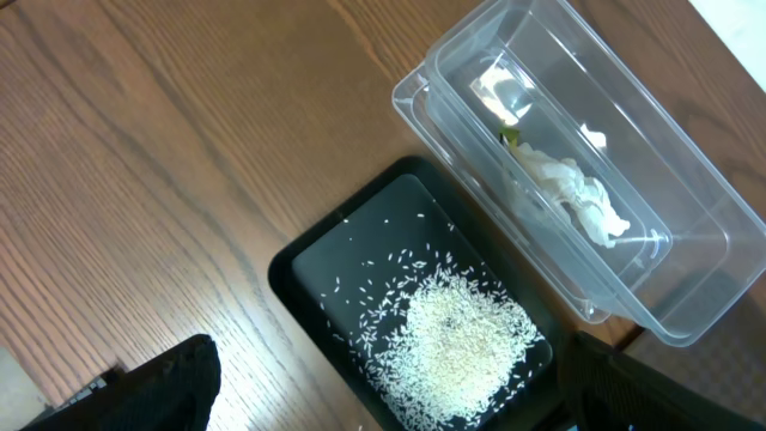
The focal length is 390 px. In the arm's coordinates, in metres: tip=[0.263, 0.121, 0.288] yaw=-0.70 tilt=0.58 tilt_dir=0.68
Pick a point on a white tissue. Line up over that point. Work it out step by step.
White tissue: at (565, 184)
Spot straight below the gripper: (347, 281)
Error right in the image ≈ 0.196 m
Error up in the image ≈ 0.093 m
Image right, in the arm's axes = (cos(yaw), sin(yaw)) = (cos(-0.70), sin(-0.70)) = (0.765, -0.644)
Image up, in the arm's axes = (-sin(yaw), cos(yaw)) = (0.644, 0.765)
Move = error right × image right + error up × image up = 0.196 × (0.765, -0.644) + 0.093 × (0.644, 0.765) = (0.210, -0.055) m
New position = tip + move = (0.263, 0.121) + (0.210, -0.055) = (0.473, 0.066) m
Length of the move = √(0.210² + (-0.055)²) = 0.217 m
Already lined up (within 0.02 m)? 0.217 ≥ 0.02, so no
